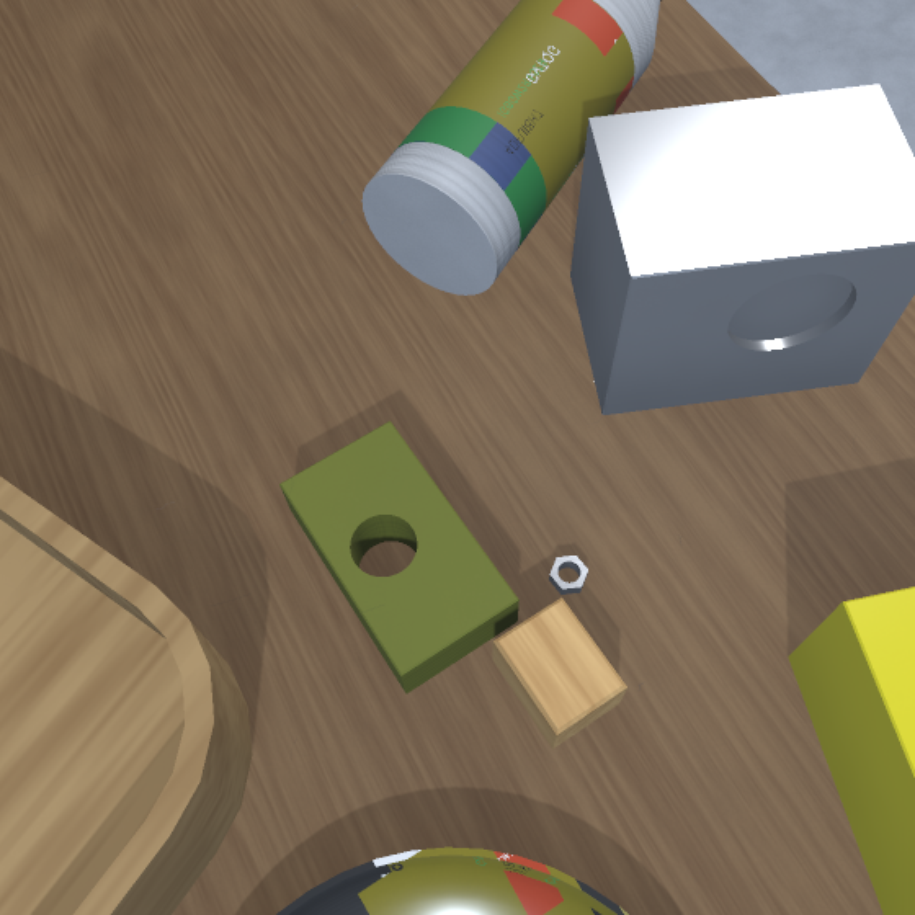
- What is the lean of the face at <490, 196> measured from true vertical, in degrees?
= 47
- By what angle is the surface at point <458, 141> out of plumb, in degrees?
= 89
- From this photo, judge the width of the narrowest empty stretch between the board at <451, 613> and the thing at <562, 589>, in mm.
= 15
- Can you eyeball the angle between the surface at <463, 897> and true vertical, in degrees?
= 61
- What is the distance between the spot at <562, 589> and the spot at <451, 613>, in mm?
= 36
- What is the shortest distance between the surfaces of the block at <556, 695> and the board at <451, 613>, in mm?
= 5
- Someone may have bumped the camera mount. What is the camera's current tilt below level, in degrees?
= 62
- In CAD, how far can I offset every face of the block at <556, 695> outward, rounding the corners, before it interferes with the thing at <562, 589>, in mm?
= 7
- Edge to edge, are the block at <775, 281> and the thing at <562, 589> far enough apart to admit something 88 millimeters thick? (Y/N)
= N
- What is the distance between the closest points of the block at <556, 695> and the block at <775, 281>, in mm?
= 68
